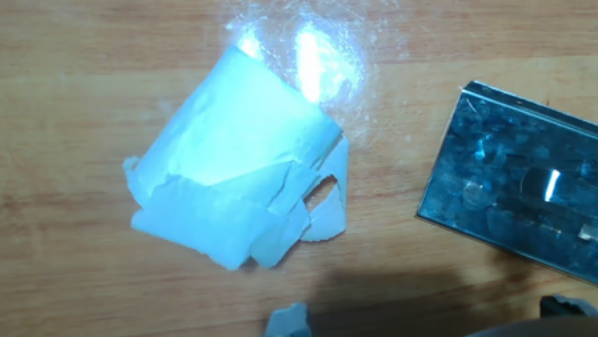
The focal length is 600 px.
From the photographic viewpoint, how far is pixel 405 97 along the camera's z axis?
42.3cm

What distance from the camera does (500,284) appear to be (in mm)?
423

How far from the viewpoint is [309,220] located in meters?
0.381

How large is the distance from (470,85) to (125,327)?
0.971ft

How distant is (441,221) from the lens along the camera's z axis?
1.376 feet

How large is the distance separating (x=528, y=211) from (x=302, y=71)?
18.5cm

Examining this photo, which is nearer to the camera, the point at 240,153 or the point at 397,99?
the point at 240,153

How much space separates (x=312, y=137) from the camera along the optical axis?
0.354 m

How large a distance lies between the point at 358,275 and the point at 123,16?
24.6cm

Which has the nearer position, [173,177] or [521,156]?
[173,177]

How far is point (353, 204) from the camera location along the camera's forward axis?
1.395 feet

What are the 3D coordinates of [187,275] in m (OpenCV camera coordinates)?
(-0.079, 0.076, 0.430)

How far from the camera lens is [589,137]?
0.414 m

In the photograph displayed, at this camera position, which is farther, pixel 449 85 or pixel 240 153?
pixel 449 85

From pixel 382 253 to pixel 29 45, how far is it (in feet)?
0.944

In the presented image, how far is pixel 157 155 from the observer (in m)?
0.352

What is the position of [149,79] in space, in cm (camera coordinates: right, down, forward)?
(-10.5, -6.3, 42.8)

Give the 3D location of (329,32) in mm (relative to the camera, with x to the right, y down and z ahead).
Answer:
(22, -95, 424)

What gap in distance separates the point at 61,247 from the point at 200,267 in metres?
0.099

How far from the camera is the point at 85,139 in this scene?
1.413 ft

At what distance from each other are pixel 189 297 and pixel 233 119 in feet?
0.505
